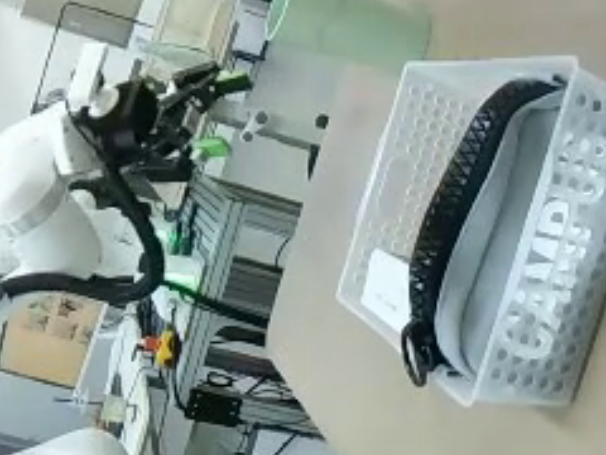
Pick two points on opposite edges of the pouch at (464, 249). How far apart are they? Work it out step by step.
Actual size ≈ 20.2 cm
Edge pixels: (421, 386), (518, 80)
Apparent size = √((518 - 421)² + (386 - 80)²) = 321 px
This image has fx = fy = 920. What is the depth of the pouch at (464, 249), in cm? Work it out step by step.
Depth = focal length · actual size / apparent size = 920 · 20.2 / 321 = 57.9 cm
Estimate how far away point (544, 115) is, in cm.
55.5
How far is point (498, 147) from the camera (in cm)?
55.9
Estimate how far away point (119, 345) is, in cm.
306.2
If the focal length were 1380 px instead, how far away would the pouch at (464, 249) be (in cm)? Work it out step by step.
Depth = focal length · actual size / apparent size = 1380 · 20.2 / 321 = 86.8 cm
